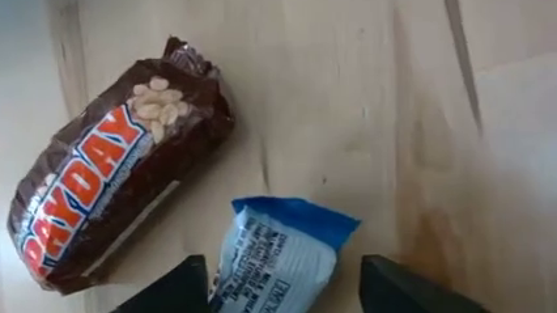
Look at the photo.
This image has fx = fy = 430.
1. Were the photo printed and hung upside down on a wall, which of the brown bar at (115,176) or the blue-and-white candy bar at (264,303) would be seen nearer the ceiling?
The blue-and-white candy bar
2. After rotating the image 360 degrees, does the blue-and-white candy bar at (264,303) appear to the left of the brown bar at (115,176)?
No
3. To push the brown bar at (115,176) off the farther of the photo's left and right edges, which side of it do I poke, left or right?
Left
